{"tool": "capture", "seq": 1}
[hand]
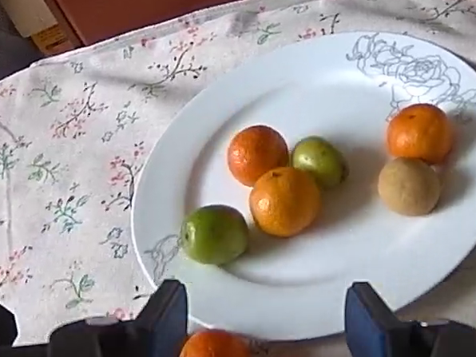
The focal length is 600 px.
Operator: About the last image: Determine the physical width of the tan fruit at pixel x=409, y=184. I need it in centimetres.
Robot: 3.0
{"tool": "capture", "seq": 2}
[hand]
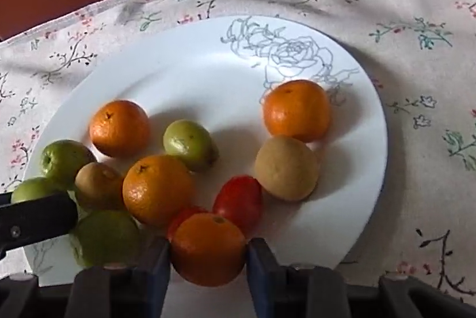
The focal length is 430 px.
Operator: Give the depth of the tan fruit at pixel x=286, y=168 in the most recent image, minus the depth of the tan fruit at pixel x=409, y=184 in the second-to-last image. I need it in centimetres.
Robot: -8.5
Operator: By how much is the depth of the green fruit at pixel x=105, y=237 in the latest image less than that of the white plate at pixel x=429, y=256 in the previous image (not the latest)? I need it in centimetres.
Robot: 6.4
